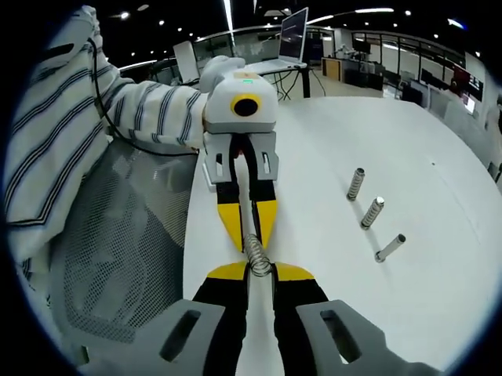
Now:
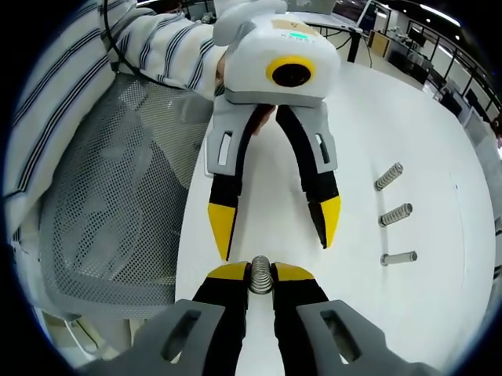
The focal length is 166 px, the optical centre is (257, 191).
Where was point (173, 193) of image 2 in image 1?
[171, 252]
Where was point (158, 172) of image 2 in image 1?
[154, 232]
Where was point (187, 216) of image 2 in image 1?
[186, 264]
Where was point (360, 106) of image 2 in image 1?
[320, 134]
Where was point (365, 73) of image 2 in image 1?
[320, 102]
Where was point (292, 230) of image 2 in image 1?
[279, 256]
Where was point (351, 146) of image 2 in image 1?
[317, 172]
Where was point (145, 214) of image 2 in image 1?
[148, 266]
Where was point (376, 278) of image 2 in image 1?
[377, 274]
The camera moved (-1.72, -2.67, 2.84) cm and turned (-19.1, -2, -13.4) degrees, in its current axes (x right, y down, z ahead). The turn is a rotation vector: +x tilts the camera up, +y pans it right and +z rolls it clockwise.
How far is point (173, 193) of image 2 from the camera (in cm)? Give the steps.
In image 1: (171, 252)
Lens distortion: too large to triangulate
Depth by eye: about 23.4 cm
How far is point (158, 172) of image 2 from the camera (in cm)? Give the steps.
In image 1: (154, 232)
Lens distortion: too large to triangulate
Depth by eye: about 21.6 cm
